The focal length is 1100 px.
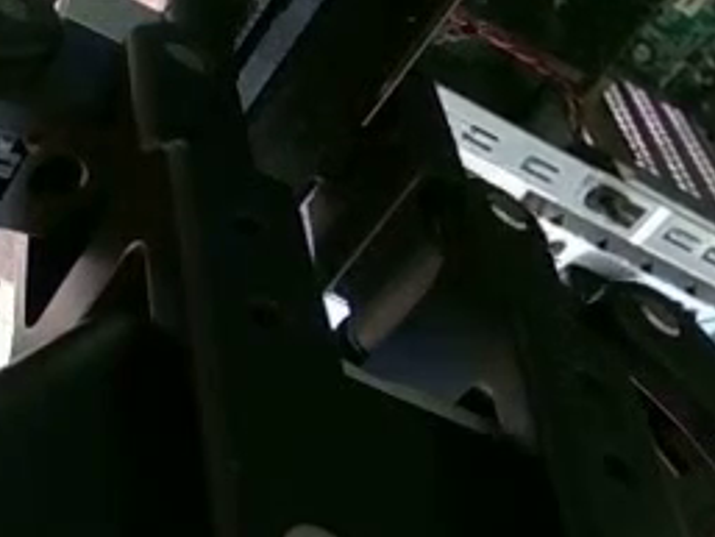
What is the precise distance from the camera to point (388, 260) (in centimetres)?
12.8

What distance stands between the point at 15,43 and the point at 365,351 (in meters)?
0.052

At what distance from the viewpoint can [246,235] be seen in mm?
90

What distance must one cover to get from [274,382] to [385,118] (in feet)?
0.215

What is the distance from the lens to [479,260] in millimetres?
113

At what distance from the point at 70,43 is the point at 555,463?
61 millimetres

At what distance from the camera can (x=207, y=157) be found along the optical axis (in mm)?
96

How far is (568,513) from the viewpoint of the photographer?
0.278 ft

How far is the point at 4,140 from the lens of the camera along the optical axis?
103mm

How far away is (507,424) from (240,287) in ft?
0.092

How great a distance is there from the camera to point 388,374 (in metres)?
0.123

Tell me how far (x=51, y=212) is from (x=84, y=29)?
20mm

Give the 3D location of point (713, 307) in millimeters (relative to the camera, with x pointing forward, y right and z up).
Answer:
(434, 130, -13)

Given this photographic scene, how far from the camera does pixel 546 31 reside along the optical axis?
35.6cm

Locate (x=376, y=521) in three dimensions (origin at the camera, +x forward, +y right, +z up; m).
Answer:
(0.074, 0.001, -0.016)

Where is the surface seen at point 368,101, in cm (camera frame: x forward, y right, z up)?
(13.5, 0.1, 2.1)

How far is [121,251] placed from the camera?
96mm
